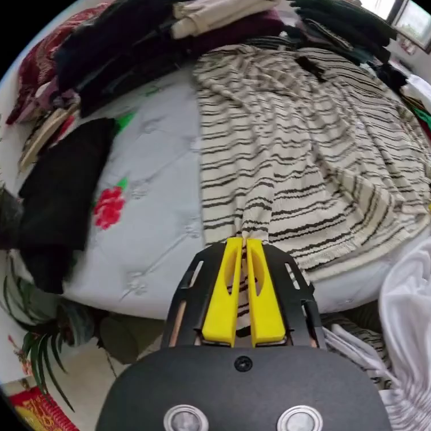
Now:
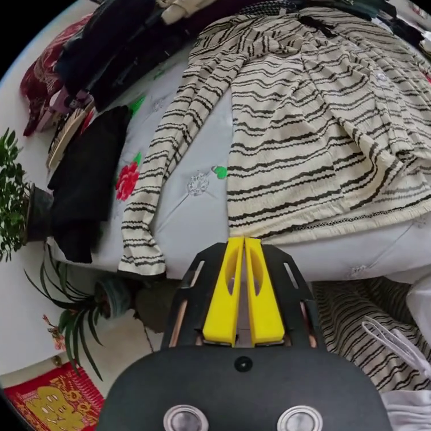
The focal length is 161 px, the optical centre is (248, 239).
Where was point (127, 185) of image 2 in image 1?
[109, 212]
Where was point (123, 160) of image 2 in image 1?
[104, 182]
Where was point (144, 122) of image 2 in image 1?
[133, 142]
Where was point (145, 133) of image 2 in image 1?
[133, 155]
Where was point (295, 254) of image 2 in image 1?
hidden
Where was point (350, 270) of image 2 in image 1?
[336, 304]
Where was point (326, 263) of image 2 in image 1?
[317, 301]
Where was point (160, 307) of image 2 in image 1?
[127, 337]
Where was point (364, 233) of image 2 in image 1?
[348, 274]
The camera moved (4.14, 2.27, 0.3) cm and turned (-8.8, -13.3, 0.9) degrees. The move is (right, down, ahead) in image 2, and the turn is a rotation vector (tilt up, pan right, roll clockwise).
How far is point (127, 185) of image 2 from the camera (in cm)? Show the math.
Same point in image 1: (109, 212)
Lens distortion: too large to triangulate
Depth ~ 22.9 cm
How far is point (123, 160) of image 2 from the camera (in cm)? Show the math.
Same point in image 1: (104, 182)
Lens distortion: too large to triangulate
Depth ~ 23.8 cm
